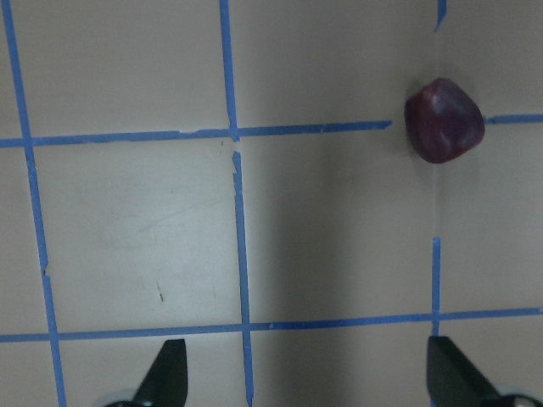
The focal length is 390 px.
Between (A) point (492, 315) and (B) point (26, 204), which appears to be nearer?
(B) point (26, 204)

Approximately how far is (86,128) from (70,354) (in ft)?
0.92

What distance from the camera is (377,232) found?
1.573 ft

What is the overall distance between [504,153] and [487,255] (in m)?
0.13

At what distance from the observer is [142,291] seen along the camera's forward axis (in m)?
0.48

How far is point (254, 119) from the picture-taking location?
45.4cm

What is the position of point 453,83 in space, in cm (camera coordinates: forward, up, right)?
(41.9, 13.0, 19.2)

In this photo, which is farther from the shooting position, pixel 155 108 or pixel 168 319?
pixel 168 319

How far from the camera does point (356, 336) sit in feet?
1.64

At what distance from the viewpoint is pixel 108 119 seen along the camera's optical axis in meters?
0.45

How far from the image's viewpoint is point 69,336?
490mm

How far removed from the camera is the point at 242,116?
1.488 feet

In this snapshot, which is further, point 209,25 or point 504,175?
point 504,175

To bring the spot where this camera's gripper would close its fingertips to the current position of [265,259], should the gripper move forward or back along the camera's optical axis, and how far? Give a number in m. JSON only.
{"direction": "forward", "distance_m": 0.321}

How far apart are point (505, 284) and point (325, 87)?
333 millimetres

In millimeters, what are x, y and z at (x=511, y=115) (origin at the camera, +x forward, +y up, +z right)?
(463, 106, 280)

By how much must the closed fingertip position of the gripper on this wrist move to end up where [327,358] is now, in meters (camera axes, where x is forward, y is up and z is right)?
(0.343, -0.138, 0.056)

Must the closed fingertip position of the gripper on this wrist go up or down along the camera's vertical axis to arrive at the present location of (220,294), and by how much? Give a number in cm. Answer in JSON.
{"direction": "down", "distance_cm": 5.3}

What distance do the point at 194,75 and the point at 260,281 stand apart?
0.25m

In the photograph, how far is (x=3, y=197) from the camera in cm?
46.0

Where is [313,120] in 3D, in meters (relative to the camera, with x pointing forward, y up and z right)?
(0.456, 0.098, 0.046)

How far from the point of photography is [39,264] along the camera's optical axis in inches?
18.66

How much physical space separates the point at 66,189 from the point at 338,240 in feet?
1.08

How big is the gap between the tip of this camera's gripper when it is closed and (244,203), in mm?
318

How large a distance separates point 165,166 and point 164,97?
0.08 m
